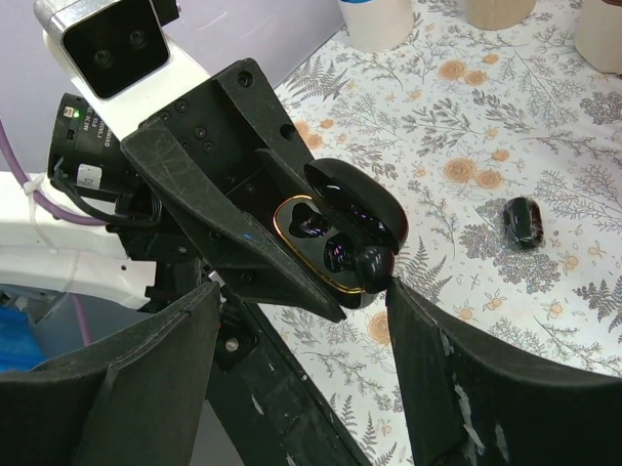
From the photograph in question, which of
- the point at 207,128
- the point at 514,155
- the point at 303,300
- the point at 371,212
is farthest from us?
the point at 514,155

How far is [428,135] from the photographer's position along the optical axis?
0.594 m

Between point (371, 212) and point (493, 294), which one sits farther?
point (493, 294)

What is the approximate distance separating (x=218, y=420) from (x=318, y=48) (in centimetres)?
65.8

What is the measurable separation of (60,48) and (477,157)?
20.15 inches

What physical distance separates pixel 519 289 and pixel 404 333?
1.336 feet

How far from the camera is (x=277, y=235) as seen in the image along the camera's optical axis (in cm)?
17.4

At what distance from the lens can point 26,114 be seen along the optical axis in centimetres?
58.4

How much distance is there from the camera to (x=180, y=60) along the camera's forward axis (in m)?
0.202

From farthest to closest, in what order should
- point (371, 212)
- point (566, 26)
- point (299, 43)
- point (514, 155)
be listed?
point (299, 43) → point (566, 26) → point (514, 155) → point (371, 212)

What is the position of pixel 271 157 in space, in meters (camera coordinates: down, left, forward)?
(-0.036, 0.019, 0.190)

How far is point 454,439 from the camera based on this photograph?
8.1cm

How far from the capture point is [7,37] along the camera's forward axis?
1.703 feet

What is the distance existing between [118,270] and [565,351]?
0.492 metres

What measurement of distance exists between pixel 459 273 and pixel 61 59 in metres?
0.453

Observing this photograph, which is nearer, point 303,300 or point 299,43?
point 303,300

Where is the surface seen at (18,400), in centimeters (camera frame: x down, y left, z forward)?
(2.0, 3.4, 4.6)

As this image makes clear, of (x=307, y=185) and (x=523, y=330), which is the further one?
(x=523, y=330)

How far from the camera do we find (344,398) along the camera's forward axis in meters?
0.486

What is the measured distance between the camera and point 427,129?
0.599m

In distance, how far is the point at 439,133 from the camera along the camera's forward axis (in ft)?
1.932

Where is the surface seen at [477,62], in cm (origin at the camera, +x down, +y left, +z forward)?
(-25.9, -25.3, 61.5)

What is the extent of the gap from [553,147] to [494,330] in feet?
0.824
